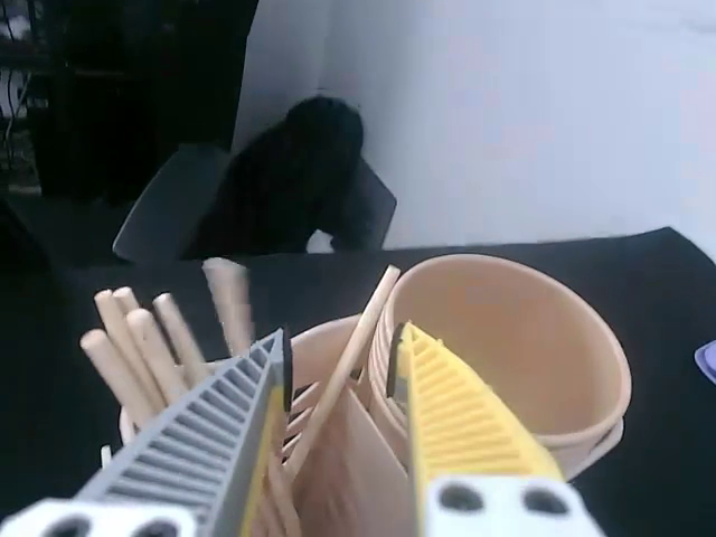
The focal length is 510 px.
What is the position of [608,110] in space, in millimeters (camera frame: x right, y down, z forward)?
(322, -185, 626)

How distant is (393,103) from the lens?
102.4 cm

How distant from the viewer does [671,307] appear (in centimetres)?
51.1

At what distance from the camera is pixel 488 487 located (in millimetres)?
75

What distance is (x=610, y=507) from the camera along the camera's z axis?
0.329 metres

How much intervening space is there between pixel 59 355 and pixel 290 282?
174 mm

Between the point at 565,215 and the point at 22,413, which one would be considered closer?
the point at 22,413

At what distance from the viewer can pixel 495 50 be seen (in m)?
0.775

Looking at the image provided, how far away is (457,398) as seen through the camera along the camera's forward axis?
0.100 m

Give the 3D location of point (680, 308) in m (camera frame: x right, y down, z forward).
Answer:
(0.337, 0.047, 0.512)

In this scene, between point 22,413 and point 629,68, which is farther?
point 629,68

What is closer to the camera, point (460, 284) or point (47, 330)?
point (460, 284)

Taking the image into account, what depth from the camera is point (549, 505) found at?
7.5 centimetres

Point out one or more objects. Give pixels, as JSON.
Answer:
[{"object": "leaning chopstick", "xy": [356, 335]}]

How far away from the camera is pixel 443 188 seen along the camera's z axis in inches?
35.96

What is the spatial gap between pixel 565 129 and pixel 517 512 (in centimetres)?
69.9

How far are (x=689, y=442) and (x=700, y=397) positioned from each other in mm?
53

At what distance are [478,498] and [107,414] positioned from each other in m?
0.291
